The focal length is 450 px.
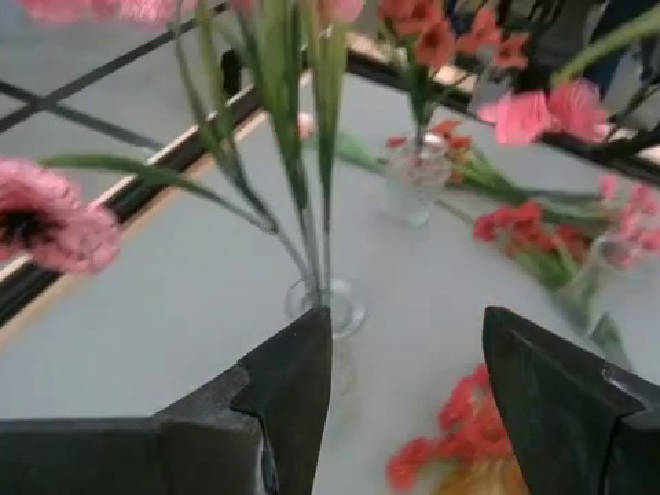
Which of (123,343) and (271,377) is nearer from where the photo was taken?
(271,377)

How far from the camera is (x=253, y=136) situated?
61.6cm

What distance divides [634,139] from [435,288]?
0.46m

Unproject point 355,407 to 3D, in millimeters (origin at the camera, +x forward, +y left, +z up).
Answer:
(379, -22, -137)

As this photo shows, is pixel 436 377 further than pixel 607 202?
No

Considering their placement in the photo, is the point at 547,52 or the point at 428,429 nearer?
the point at 428,429

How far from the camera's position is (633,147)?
66.5cm

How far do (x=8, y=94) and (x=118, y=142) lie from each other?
597 millimetres

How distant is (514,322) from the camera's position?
0.09 m

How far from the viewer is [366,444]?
1.178 feet

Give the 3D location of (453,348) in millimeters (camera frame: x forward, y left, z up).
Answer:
(431, -122, -100)

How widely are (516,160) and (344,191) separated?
292mm

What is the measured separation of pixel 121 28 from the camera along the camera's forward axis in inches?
106.08

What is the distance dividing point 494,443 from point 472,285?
0.616 ft

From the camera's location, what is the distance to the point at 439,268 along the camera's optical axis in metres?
0.50

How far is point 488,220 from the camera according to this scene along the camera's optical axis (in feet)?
1.76

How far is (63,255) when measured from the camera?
0.10 m
